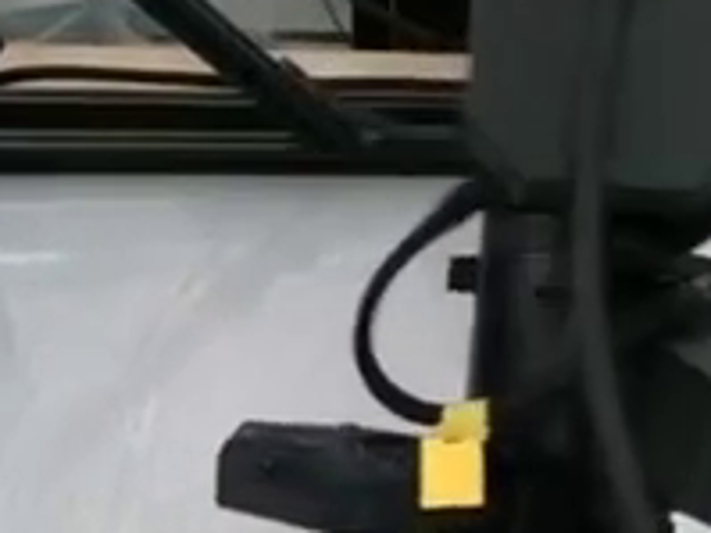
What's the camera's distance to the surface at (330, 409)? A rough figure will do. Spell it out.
Five hundred nineteen millimetres
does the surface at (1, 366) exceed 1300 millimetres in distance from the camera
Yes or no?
No
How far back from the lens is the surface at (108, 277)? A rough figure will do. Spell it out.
Six hundred eighteen millimetres
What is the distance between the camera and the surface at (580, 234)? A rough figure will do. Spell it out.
Two hundred thirty-one millimetres
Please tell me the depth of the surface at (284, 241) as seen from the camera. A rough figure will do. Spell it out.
Six hundred forty-one millimetres
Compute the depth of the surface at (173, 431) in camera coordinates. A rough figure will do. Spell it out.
Five hundred fifteen millimetres
